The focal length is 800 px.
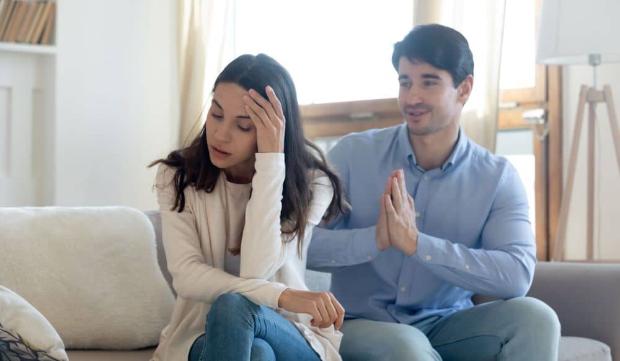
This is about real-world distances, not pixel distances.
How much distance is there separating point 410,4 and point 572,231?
121 cm

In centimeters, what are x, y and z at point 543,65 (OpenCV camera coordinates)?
(94, -46, 322)

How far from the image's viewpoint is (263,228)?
5.43ft

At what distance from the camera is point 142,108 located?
4059mm

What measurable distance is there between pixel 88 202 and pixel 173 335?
236 centimetres

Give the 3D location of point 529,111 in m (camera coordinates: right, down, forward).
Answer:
(0.89, -0.28, 3.23)

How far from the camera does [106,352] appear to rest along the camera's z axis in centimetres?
184

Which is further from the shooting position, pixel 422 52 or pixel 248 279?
pixel 422 52

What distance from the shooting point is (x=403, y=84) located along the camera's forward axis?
1.97m

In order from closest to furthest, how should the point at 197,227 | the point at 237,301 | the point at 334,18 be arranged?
1. the point at 237,301
2. the point at 197,227
3. the point at 334,18

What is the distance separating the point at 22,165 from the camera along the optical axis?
12.3 feet

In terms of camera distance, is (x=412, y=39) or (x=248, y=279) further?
(x=412, y=39)

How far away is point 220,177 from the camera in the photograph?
178 cm

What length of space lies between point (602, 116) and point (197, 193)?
1.94m

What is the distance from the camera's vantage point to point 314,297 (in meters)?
1.54

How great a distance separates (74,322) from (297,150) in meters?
0.64

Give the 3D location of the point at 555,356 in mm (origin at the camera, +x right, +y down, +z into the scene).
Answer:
(507, 364, 1654)

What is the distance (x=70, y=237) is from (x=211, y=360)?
0.65m

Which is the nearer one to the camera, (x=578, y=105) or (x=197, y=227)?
(x=197, y=227)

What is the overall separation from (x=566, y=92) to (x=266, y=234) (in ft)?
6.44

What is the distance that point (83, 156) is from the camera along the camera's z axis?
3830 mm

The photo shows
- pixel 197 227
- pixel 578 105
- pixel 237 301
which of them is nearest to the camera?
pixel 237 301

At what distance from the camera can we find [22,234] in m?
1.81
